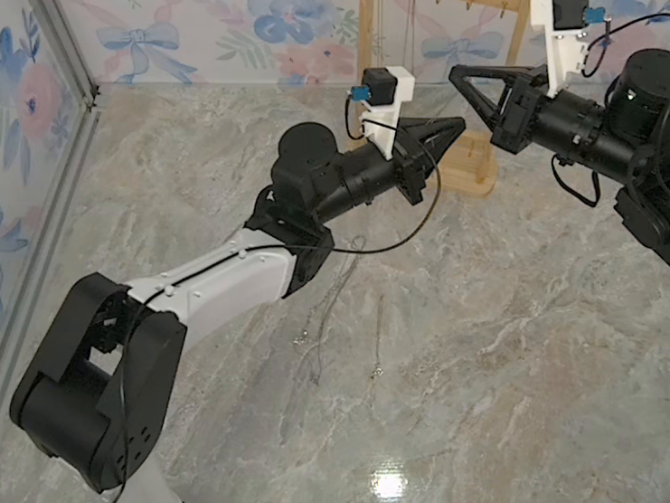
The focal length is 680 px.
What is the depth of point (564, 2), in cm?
60.7
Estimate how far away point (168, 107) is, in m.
1.207
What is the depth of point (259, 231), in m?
0.661
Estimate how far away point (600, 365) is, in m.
0.911
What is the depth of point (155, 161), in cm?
113.4
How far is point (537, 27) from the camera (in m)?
0.607
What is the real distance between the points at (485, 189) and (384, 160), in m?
0.406
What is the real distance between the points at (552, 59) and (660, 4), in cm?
64.9
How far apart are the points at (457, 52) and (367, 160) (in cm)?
55.5
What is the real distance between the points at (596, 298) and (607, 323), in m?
0.039
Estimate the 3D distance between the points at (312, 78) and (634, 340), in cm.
70.0
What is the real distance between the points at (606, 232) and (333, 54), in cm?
55.5
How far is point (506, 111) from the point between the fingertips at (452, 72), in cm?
7.5
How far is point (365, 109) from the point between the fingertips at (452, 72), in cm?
9.5
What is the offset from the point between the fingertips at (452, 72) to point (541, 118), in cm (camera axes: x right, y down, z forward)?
7.4, 5.0, -6.0
